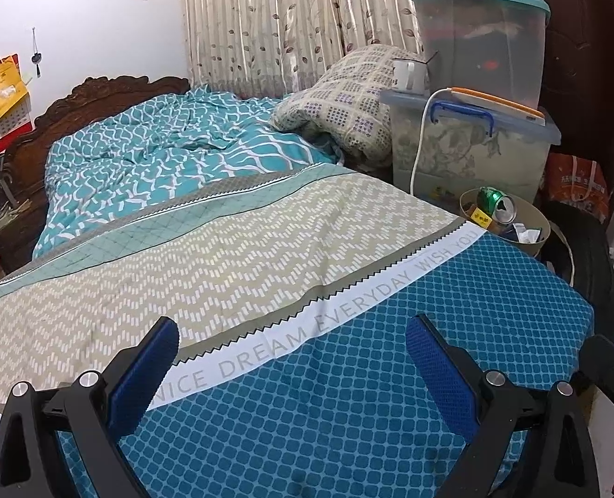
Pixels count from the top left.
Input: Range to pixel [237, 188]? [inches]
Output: 24 in, roughly.
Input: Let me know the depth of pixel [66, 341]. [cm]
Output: I'd say 27 cm.
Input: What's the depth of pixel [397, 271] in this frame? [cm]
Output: About 35 cm from the camera.
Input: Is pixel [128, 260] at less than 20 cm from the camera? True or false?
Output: False
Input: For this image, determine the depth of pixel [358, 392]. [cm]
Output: Its depth is about 22 cm.
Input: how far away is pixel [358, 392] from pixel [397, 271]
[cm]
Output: The distance is about 18 cm.
